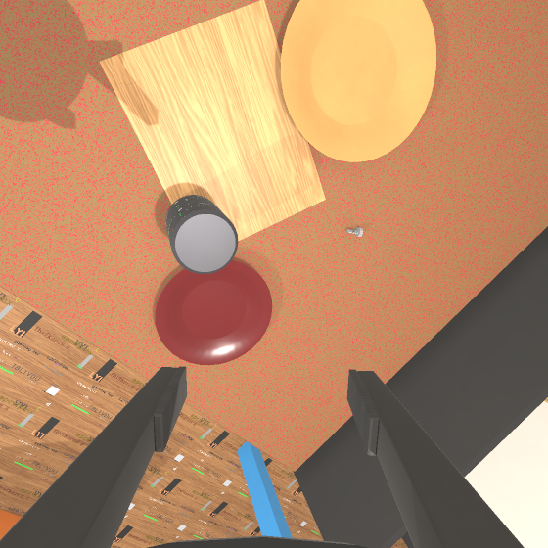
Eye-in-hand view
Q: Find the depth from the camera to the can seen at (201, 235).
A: 40.5 cm.
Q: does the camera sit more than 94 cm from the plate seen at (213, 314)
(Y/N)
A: N.
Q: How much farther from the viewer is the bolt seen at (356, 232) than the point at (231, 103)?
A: 11.3 cm.
